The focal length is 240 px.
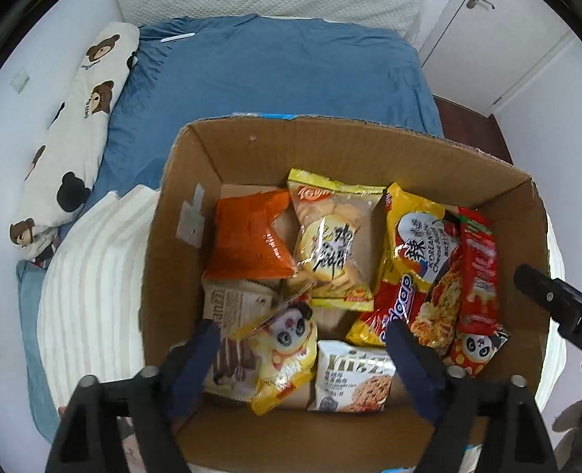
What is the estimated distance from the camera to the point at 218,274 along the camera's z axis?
0.206 m

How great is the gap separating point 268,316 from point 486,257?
0.229 metres

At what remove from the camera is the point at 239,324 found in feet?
0.643

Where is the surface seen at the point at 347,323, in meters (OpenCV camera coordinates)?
(0.055, 0.084, 0.220)

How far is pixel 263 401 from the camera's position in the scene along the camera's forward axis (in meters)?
0.158

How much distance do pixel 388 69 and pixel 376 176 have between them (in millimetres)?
868

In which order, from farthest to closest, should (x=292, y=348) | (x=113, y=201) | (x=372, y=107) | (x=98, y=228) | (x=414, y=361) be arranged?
(x=372, y=107), (x=113, y=201), (x=98, y=228), (x=292, y=348), (x=414, y=361)

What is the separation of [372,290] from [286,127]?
16.8 centimetres

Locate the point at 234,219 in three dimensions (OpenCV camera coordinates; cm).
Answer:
(-4.9, -1.5, 20.7)

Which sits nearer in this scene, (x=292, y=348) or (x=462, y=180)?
(x=292, y=348)

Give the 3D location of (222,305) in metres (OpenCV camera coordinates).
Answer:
(-0.060, 0.059, 0.200)

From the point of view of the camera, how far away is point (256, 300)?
0.200 meters

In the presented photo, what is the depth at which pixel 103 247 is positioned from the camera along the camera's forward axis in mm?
225

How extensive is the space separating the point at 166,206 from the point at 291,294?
12.6 cm

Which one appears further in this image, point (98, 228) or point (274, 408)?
point (98, 228)

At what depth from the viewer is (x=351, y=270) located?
210mm

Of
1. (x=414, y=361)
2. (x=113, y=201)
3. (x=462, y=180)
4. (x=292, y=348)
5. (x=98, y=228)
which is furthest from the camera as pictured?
(x=113, y=201)

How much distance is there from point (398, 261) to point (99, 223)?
0.368m

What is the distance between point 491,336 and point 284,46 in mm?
1074

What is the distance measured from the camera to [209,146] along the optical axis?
7.27 inches

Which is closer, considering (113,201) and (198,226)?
(198,226)

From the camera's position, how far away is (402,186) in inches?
8.93

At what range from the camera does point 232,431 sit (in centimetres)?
15.4
